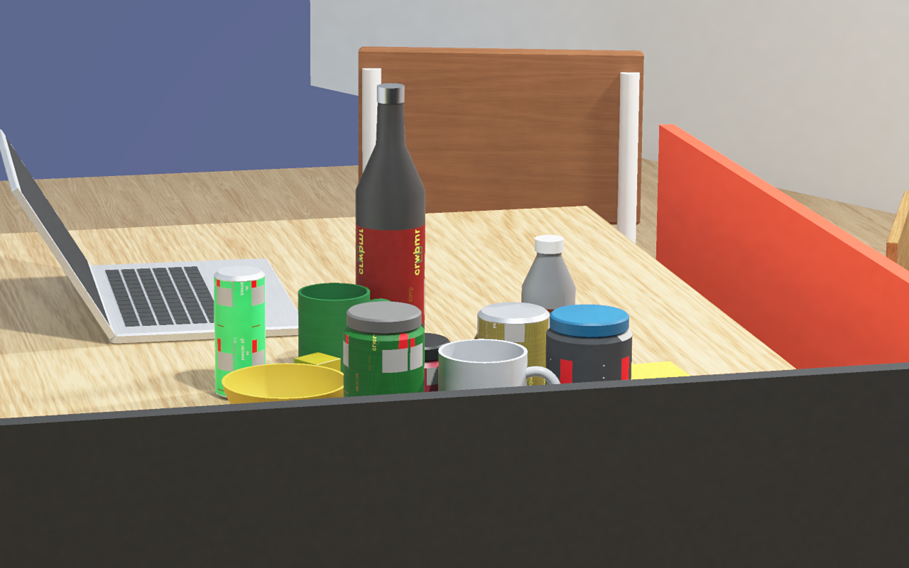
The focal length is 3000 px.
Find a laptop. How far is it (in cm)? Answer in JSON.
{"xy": [143, 287], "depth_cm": 353.5}
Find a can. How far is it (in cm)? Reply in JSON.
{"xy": [238, 321], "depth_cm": 310.1}
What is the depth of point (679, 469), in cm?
257.7
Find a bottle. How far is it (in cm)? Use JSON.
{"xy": [390, 211], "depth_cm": 322.3}
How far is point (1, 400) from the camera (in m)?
3.12
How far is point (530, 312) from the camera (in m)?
3.06
